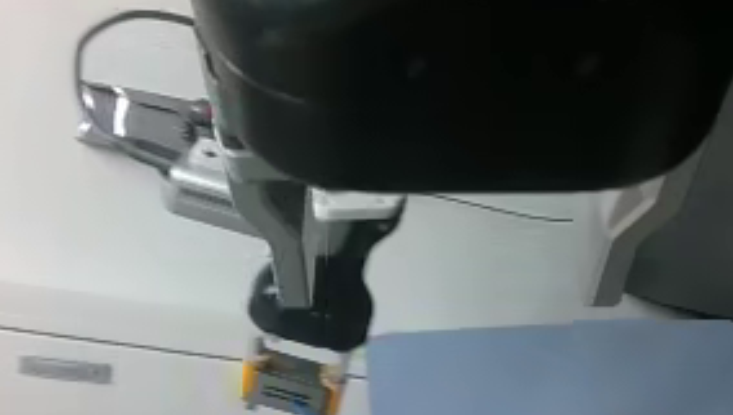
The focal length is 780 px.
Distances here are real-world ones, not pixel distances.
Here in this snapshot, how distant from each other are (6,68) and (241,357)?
624 mm

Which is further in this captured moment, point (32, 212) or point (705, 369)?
point (32, 212)

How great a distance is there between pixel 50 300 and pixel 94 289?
4.20 inches

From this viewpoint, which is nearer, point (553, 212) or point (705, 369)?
point (705, 369)

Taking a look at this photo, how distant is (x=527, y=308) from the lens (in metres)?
1.358

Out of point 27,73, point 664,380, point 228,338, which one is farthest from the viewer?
point 27,73

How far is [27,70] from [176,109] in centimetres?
24.4

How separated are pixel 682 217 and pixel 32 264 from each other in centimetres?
106.4

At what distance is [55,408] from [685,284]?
95.9cm

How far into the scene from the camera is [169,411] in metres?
1.085

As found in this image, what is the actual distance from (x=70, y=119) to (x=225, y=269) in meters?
0.350

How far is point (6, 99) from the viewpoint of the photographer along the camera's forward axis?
51.29 inches

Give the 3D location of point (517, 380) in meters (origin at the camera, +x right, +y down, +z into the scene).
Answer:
(0.206, 0.236, 1.052)

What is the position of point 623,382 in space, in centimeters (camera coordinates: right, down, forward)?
(35.1, 24.0, 105.2)

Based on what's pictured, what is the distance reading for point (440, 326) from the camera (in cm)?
135.1

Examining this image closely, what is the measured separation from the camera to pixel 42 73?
1307mm

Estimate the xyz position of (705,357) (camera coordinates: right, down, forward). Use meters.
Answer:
(0.486, 0.214, 1.104)

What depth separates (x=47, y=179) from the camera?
1315mm

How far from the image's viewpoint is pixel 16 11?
1.293 m

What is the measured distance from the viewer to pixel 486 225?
4.427ft

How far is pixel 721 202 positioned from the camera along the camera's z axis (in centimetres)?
121.7

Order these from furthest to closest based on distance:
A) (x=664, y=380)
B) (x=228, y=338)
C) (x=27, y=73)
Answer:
(x=27, y=73), (x=228, y=338), (x=664, y=380)

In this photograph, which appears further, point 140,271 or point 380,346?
point 140,271
